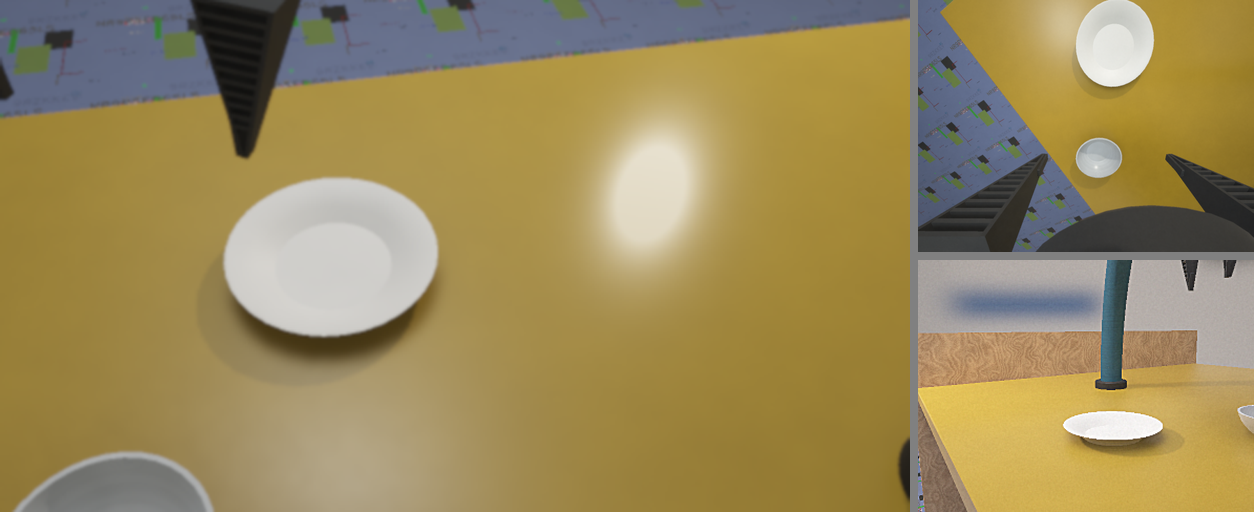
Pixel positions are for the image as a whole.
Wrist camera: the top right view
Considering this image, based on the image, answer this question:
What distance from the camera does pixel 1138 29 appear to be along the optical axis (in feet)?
0.882

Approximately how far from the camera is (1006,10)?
26.9cm

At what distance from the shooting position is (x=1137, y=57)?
0.287 m

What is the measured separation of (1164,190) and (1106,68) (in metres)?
0.371

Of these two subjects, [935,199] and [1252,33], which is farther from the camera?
[935,199]

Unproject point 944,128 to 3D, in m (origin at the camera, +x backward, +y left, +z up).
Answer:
(-1.195, 1.165, -0.024)

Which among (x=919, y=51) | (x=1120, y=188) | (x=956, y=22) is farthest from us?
(x=919, y=51)

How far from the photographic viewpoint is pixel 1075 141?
36.3cm

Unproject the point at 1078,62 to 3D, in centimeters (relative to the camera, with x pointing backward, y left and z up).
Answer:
(-29.9, 1.6, 13.1)

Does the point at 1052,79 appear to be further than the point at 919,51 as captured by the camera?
No

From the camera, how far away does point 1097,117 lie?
0.340 metres

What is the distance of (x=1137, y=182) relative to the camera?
16.00 inches

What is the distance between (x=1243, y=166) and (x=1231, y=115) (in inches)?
6.31

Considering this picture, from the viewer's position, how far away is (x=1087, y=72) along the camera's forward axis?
0.947 ft

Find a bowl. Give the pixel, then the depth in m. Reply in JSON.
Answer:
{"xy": [1098, 157], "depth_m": 0.374}

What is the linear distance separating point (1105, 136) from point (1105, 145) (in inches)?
0.90

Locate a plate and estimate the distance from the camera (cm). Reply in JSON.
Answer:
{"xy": [1115, 42], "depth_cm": 28.3}

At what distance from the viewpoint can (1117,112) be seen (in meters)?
0.336

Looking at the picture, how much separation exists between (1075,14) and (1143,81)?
0.188 m
